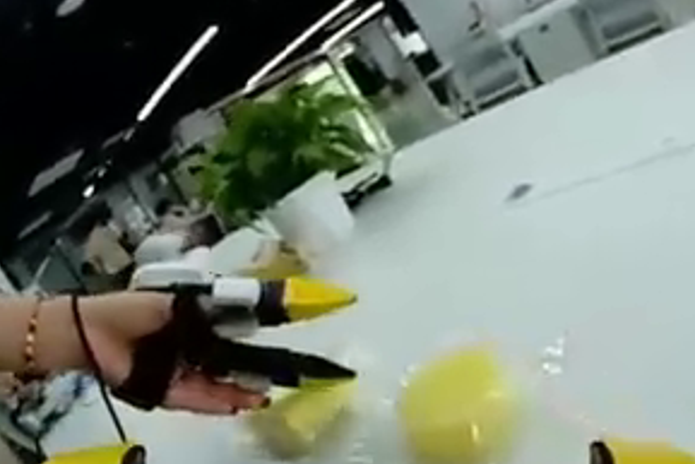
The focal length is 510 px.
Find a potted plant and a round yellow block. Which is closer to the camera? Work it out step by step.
Potted plant: at (284, 145), depth ≈ 90.8 cm
Round yellow block: at (462, 405), depth ≈ 28.8 cm
Comparison: 28.8 < 90.8
Answer: round yellow block
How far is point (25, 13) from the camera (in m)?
2.703
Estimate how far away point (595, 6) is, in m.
2.806
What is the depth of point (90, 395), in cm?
106.3
